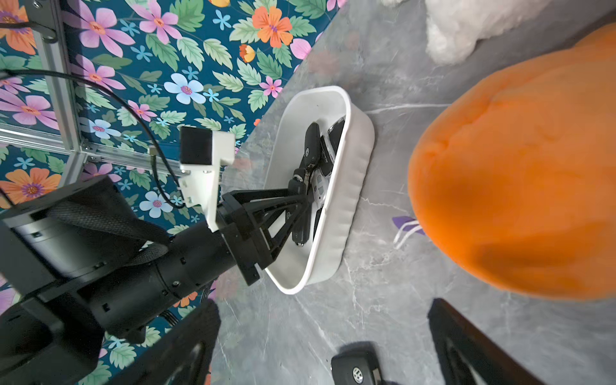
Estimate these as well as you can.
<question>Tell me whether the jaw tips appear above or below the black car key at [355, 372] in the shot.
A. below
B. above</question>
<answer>B</answer>
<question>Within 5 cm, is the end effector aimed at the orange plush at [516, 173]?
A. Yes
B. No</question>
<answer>B</answer>
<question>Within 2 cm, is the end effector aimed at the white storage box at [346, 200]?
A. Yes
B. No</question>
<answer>B</answer>
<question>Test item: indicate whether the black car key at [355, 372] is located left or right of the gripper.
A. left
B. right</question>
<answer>B</answer>
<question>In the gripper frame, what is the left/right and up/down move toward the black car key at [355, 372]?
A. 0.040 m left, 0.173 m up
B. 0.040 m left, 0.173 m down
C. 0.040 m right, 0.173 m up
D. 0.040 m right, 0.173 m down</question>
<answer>D</answer>
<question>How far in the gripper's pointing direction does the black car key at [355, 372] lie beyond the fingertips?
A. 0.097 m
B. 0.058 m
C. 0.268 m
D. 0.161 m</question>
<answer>B</answer>
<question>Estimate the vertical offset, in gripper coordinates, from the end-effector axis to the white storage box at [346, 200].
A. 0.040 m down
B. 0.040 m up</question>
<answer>A</answer>
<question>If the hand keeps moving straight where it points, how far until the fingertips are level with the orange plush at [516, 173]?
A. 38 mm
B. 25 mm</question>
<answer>B</answer>
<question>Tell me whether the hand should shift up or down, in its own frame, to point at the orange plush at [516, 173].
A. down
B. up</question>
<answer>B</answer>
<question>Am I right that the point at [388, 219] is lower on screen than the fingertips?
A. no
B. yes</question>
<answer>A</answer>
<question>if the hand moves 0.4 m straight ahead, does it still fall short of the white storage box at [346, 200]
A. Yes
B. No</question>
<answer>B</answer>
